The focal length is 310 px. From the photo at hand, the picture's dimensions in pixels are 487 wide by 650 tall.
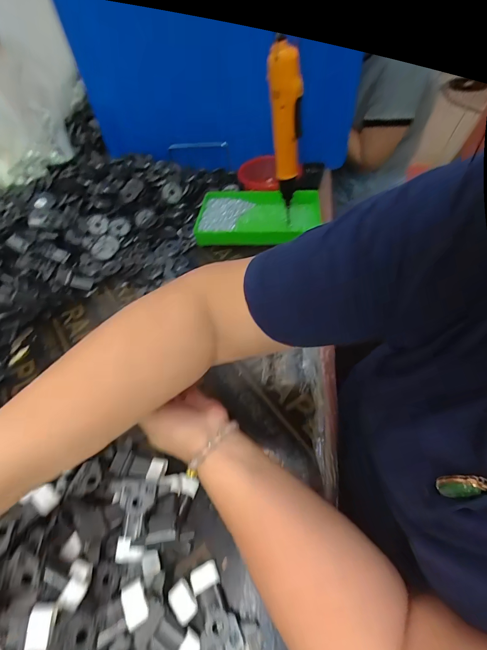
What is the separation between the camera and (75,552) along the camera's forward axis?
0.953 feet

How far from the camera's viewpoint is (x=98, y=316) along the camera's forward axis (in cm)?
53.7

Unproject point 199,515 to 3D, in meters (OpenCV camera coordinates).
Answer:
(-0.048, 0.207, 0.332)

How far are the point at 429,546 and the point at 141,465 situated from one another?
289 millimetres

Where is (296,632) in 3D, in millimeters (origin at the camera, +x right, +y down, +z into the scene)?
(40, 233, 232)

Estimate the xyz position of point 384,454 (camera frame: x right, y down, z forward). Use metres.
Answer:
(0.124, 0.114, 0.269)

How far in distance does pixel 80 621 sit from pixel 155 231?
57.5cm

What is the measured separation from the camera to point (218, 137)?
0.726m

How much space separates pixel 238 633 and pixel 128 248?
59.2cm

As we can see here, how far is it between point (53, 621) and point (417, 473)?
0.997 feet

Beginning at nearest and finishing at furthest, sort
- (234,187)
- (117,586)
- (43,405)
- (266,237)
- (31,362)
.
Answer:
1. (43,405)
2. (117,586)
3. (31,362)
4. (266,237)
5. (234,187)

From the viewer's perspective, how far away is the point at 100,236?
2.000ft

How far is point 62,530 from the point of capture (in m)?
0.302

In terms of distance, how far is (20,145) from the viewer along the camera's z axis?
81.9 centimetres

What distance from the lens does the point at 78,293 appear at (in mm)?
550

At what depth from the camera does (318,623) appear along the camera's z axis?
0.230 meters

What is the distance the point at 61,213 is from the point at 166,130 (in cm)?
29.5

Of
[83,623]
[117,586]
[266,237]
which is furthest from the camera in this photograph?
[266,237]

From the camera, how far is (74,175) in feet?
2.069

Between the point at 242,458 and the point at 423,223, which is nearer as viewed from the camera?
the point at 423,223

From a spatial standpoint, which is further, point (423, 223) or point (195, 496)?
point (195, 496)

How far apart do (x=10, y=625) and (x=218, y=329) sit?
0.279 m
